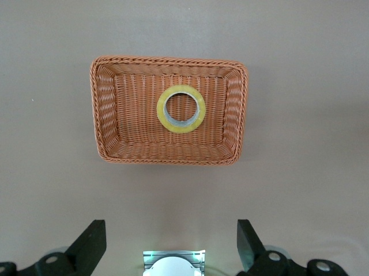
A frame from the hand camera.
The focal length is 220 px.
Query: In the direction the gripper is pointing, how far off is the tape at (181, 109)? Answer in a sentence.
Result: Looking down the gripper's axis, the fingertips are behind the tape at (181, 109) by 16.1 inches.
